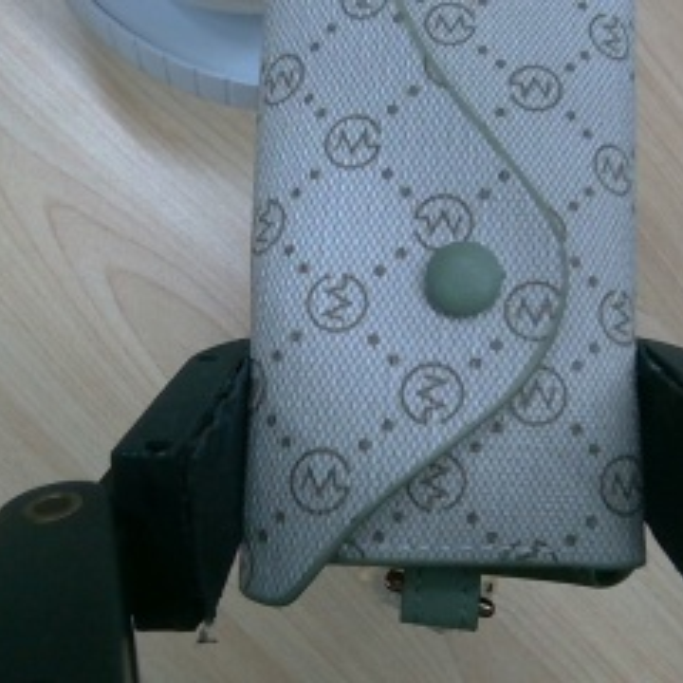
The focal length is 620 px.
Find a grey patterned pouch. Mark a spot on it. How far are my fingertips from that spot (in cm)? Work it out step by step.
Where the fingertips would meet: at (437, 377), depth: about 11.2 cm
Grey patterned pouch: at (448, 286), depth: about 8.0 cm
Forward = object depth - fingertip depth = 8.0 - 11.2 = -3.2 cm
Right of the fingertips: about -0.1 cm
Down from the fingertips: about -1.4 cm
Distance = sqrt(forward^2 + right^2 + down^2) = sqrt((-3.2)^2 + (-0.1)^2 + (-1.4)^2) = 3.5 cm
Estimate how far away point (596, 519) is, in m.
0.081
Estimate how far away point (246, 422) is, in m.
0.085
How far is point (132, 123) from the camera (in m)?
0.204
